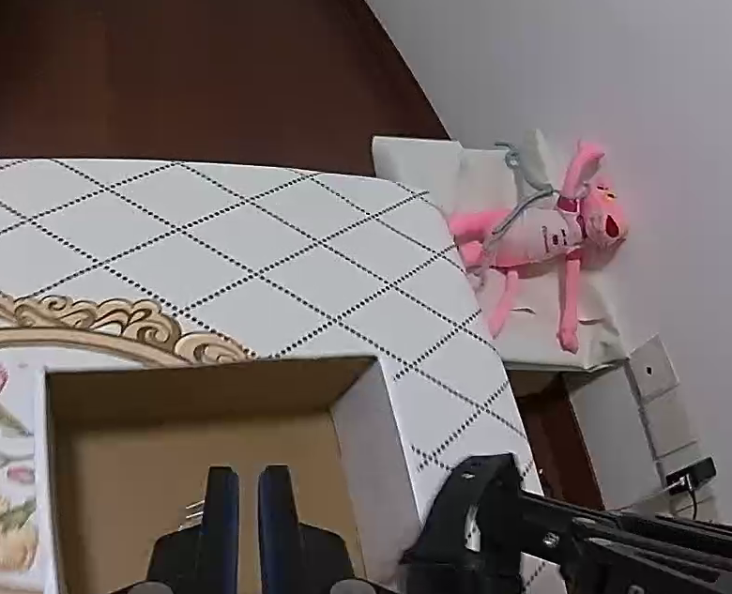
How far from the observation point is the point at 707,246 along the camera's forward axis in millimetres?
736

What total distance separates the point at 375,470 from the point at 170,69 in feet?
3.731

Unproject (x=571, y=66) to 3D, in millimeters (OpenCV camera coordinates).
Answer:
(385, -408, 932)

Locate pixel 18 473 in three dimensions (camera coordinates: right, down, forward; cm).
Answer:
(-18.2, 9.5, 25.6)

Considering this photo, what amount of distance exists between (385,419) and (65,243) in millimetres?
236

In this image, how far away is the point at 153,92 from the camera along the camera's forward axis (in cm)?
110.5

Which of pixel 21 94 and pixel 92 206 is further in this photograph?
pixel 21 94

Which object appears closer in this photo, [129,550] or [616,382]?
[129,550]

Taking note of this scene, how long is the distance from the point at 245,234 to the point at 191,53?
102.3 cm

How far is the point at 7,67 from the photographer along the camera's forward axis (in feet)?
3.234

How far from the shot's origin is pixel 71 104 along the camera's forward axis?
996mm

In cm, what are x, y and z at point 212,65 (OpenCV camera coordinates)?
(-33.4, -54.4, 122.8)

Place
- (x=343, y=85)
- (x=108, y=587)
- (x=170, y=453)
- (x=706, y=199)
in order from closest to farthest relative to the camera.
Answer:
1. (x=108, y=587)
2. (x=170, y=453)
3. (x=706, y=199)
4. (x=343, y=85)

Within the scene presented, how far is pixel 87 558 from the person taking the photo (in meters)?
0.248

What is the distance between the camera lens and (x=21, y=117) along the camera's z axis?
92.9cm

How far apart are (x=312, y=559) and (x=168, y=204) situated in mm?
353

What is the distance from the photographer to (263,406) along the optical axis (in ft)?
1.072

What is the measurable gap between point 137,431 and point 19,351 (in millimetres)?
87

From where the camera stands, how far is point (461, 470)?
0.651 feet

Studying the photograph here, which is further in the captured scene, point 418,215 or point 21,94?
point 21,94

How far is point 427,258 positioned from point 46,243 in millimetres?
294

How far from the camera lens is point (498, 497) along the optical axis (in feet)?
0.635

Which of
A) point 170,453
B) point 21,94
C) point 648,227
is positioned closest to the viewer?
point 170,453
